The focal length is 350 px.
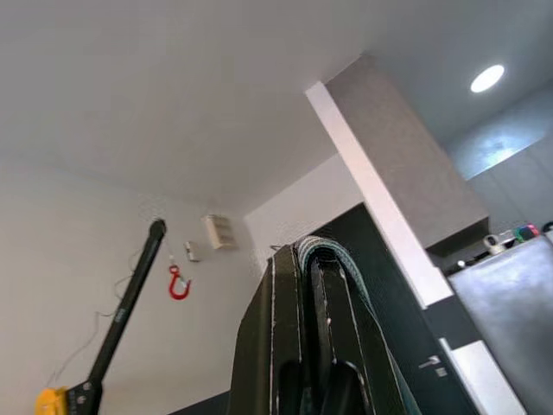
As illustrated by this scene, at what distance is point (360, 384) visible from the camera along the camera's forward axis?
0.211 feet

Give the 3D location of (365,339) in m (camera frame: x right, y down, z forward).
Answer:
(0.017, 0.027, 0.071)

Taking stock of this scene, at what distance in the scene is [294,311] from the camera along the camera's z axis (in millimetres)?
75

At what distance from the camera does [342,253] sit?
0.306ft

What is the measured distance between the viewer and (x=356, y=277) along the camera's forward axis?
88 millimetres

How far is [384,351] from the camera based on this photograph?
7.1 cm

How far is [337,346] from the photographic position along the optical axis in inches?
2.69

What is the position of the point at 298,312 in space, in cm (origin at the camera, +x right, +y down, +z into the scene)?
(0.4, 2.2, 7.5)

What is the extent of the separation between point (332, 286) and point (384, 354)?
0.061 ft

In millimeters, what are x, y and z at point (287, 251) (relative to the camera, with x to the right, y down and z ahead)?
(2, 12, 96)

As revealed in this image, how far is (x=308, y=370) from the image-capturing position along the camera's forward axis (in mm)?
70

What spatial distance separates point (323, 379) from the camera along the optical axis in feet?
0.220

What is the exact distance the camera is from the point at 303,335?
2.79 inches
